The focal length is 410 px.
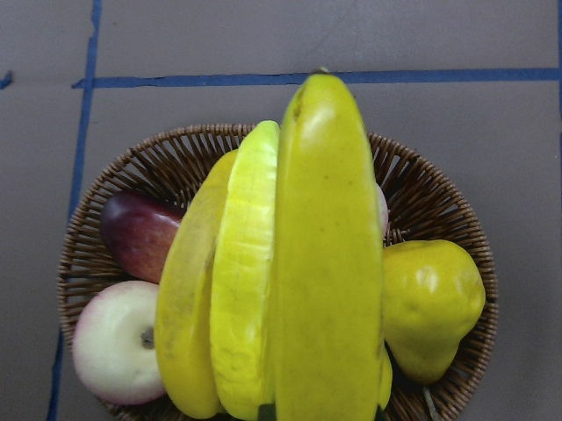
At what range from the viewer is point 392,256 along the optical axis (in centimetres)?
24.9

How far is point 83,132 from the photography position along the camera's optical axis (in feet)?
1.218

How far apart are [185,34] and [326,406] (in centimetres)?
33.6

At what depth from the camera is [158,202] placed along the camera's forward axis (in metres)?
0.299

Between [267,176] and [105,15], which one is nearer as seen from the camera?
[267,176]

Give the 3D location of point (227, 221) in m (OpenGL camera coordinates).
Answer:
(-0.030, -0.007, -0.226)

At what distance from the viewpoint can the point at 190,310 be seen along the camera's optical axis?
0.748ft

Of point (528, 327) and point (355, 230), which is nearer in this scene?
point (355, 230)

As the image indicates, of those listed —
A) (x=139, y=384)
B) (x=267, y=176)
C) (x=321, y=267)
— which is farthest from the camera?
(x=139, y=384)

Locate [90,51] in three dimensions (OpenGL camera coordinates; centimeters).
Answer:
(-18.0, 14.8, -38.0)

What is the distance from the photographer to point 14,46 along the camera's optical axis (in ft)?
1.296

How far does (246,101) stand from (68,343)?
9.29 inches

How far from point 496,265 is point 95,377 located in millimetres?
286

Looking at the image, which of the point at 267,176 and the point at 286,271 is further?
the point at 267,176

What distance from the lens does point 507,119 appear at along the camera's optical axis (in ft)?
1.018

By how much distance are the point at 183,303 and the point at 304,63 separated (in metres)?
0.222

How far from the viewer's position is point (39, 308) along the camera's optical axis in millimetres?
359

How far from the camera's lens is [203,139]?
0.311 meters

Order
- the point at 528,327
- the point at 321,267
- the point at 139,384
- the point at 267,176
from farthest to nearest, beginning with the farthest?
the point at 528,327 → the point at 139,384 → the point at 267,176 → the point at 321,267

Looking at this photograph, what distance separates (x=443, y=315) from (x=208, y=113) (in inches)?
9.63

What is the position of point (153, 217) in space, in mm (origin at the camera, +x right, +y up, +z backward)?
(-91, -6, -286)

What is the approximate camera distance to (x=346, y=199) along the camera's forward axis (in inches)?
5.18

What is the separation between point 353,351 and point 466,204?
0.173m
